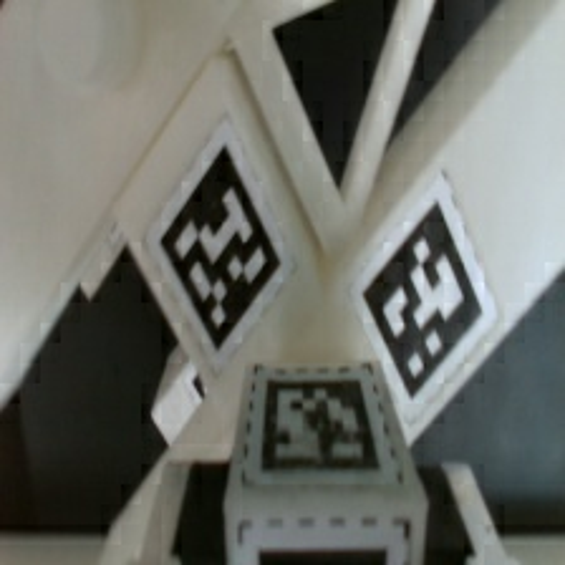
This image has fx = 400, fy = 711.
Looking at this photo, what's the depth of the surface at (243, 351)? Reply in plain English.
Answer:
Approximately 96 millimeters.
Camera distance of the surface at (472, 119)? Reply in plain English.
Answer:
Maybe 85 millimeters.
please estimate depth for the surface at (384, 288)
Reply in plain English.
Answer:
Roughly 92 millimeters.
